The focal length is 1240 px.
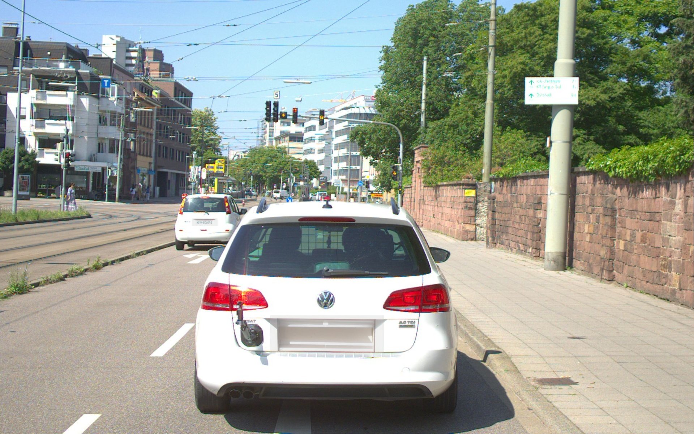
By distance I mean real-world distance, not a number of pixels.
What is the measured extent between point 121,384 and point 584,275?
13.2 m

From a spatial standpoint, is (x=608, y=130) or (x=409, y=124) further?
(x=409, y=124)

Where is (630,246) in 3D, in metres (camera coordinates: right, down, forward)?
(4.58, 0.53, 19.84)

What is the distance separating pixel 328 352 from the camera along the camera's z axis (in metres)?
7.04

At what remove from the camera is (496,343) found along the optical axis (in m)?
11.7

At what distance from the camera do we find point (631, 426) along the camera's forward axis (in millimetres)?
8005

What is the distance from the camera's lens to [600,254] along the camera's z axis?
22.1 metres

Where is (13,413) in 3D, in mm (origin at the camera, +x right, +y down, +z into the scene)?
(-2252, 1358, 8425)

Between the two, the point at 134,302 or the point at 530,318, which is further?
the point at 134,302

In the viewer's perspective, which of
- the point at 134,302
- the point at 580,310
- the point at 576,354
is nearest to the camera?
the point at 576,354

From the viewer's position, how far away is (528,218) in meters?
31.0

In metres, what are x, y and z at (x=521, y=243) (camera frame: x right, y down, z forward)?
(4.56, 0.79, 31.99)

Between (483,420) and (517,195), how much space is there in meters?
25.1

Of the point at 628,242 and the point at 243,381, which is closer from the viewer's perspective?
the point at 243,381

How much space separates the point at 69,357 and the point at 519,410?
4445mm

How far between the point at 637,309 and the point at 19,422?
961 cm

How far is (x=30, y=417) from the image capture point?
831cm

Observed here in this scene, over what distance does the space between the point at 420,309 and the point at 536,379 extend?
3304mm

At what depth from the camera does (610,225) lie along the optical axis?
20921 millimetres

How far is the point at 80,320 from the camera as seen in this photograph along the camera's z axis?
14.1 metres

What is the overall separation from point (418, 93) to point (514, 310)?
196ft

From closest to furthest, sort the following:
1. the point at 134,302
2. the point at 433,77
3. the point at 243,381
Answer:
the point at 243,381
the point at 134,302
the point at 433,77

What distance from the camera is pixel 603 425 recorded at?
807 centimetres
